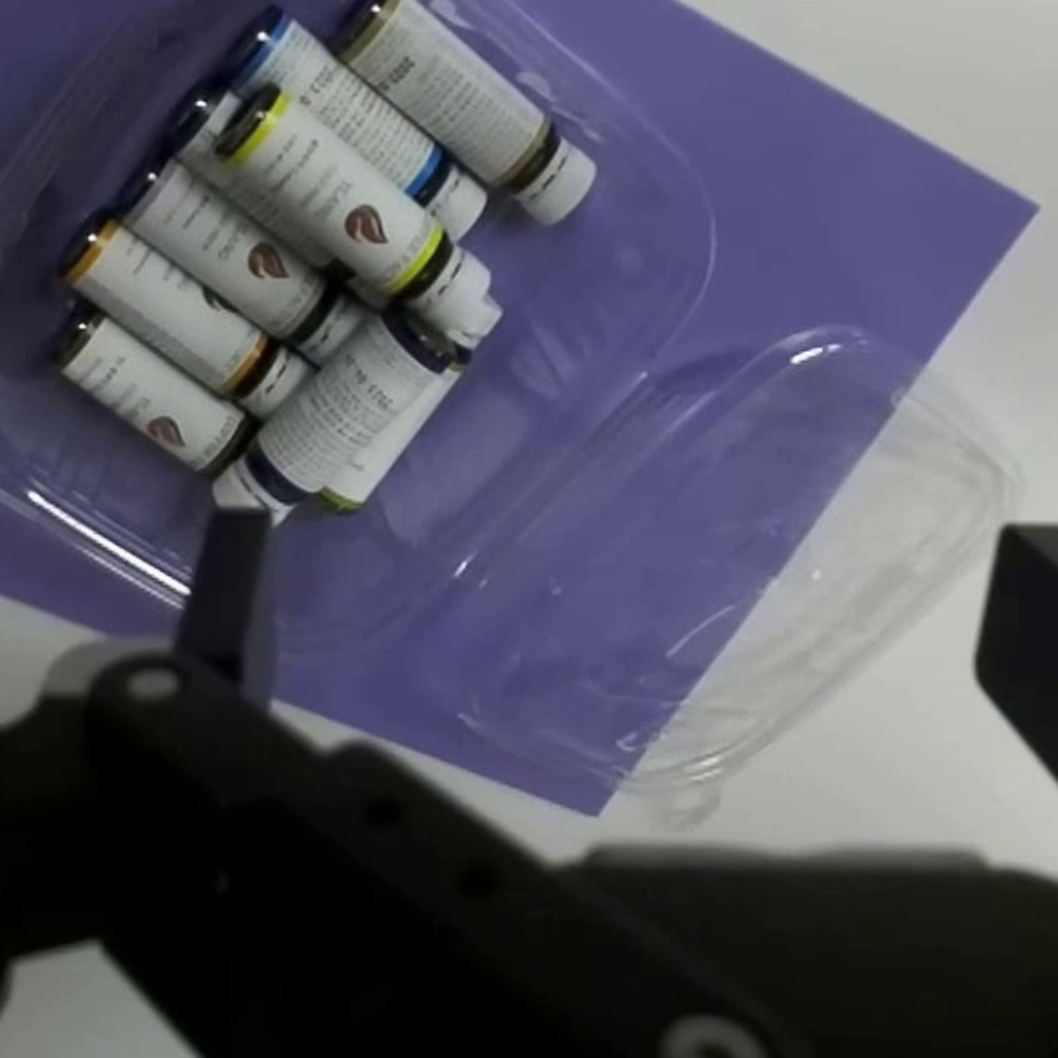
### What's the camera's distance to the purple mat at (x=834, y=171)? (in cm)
39.1 cm

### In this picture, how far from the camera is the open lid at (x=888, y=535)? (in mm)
449 mm

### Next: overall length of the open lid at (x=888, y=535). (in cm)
18.9 cm

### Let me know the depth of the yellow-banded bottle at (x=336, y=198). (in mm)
336 mm

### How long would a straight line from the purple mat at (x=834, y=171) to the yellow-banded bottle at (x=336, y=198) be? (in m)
0.155 m

